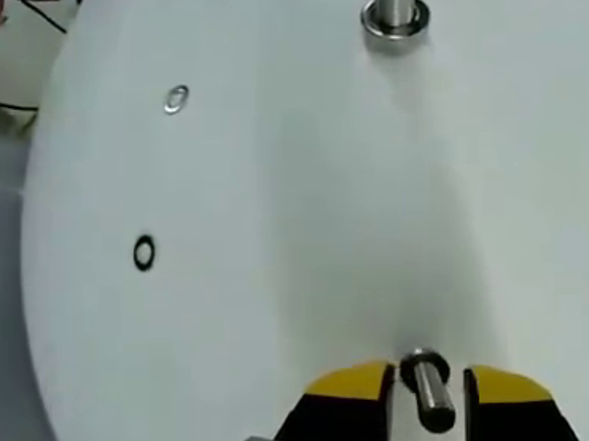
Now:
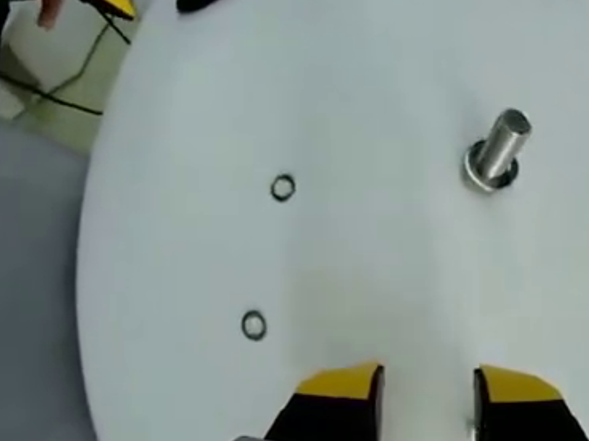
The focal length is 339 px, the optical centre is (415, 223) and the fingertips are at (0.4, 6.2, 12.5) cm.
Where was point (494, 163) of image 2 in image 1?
[392, 5]
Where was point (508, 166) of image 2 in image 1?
[412, 7]
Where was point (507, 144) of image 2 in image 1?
out of view
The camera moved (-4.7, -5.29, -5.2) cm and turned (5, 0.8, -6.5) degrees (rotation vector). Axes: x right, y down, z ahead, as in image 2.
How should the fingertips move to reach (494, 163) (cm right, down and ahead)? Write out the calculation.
Same point in image 1: (392, 5)
Lens distortion: too large to triangulate
Depth: about 19.1 cm
Right of the camera: about 4.6 cm
Down from the camera: about -3.5 cm
Offset = (right, down, depth) - fingertips = (4.6, -3.5, 19.1) - (0.4, 6.2, 12.5) = (4.2, -9.7, 6.6) cm
If I closed now, would that point be between the fingertips? no
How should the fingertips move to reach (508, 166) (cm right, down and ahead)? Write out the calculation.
Same point in image 1: (412, 7)
Lens distortion: too large to triangulate
Depth: about 20.3 cm
Right of the camera: about 5.8 cm
Down from the camera: about -3.5 cm
Offset = (right, down, depth) - fingertips = (5.8, -3.5, 20.3) - (0.4, 6.2, 12.5) = (5.4, -9.7, 7.8) cm
If I closed now, would that point be between the fingertips? no
